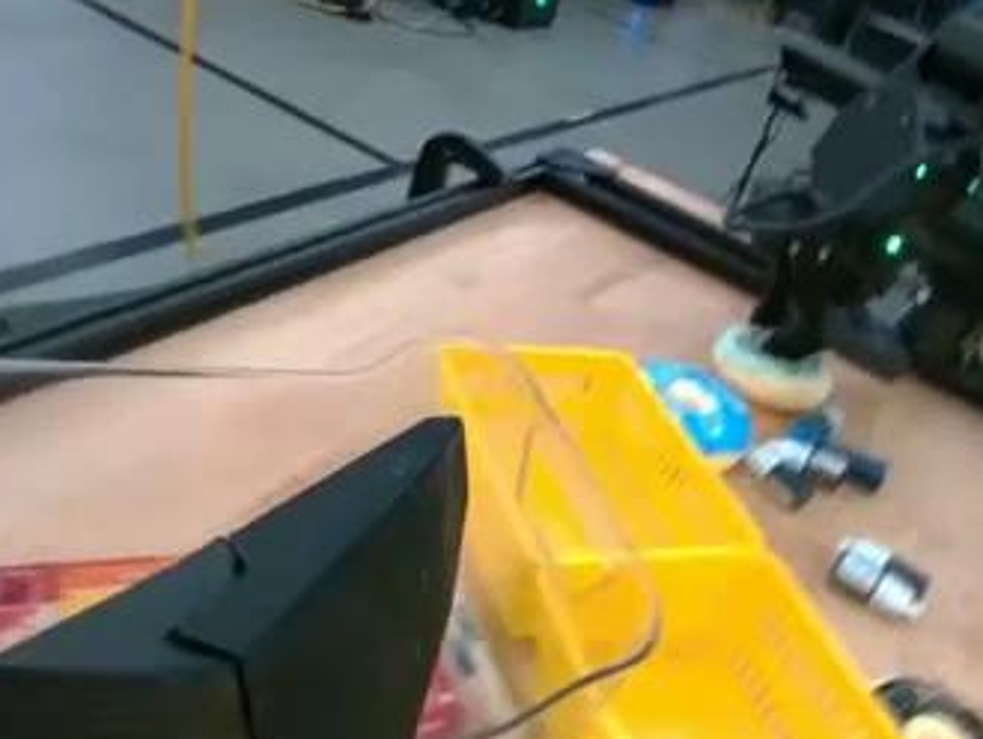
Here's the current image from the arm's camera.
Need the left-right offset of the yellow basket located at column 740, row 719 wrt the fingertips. Right by 3.1 centimetres.
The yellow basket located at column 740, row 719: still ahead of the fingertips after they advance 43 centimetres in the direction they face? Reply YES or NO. NO.
